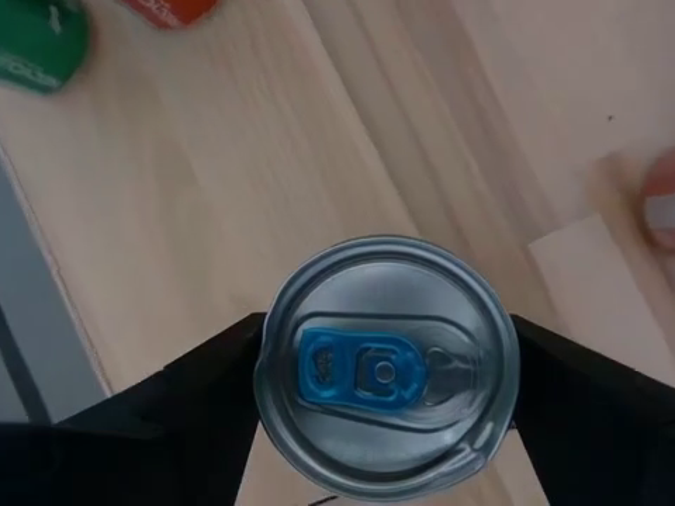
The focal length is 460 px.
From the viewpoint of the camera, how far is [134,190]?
253mm

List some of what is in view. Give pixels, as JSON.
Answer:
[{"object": "red can", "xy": [168, 10]}]

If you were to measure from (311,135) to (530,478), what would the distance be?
229mm

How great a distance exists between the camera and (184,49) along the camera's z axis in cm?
24.5

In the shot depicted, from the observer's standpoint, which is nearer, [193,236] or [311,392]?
[311,392]

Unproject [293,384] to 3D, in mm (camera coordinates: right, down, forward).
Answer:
(-9, 26, 91)

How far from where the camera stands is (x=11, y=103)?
267 mm

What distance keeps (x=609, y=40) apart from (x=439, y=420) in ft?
0.82

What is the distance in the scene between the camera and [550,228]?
0.25 metres

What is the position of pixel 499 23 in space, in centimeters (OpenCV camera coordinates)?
(9.2, -13.0, 25.4)

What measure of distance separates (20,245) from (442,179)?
47.46 inches

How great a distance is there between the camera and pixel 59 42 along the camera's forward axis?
23.1 centimetres

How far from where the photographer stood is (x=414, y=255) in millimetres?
90

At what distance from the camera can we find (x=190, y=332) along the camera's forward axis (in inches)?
9.75

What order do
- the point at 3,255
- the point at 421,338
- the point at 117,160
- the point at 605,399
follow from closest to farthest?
1. the point at 605,399
2. the point at 421,338
3. the point at 117,160
4. the point at 3,255

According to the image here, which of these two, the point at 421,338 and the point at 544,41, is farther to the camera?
the point at 544,41

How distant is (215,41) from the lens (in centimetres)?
24.2

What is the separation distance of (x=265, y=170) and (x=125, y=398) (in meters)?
0.18
